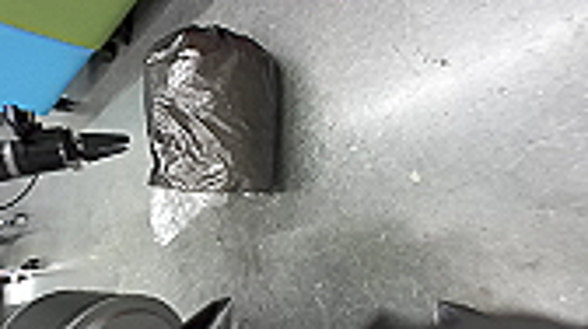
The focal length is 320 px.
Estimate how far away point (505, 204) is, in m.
0.42
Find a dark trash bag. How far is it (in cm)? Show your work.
Position in the image: (211, 113)
Edge pixels: (211, 26), (211, 190)
Apparent span = 190 - 26 = 164 px
Physical span: about 29.0 cm
Distance = focal length * physical span / apparent span = 320 * 29.0 / 164 = 56.6 cm
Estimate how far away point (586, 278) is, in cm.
36.6
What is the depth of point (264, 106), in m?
0.58
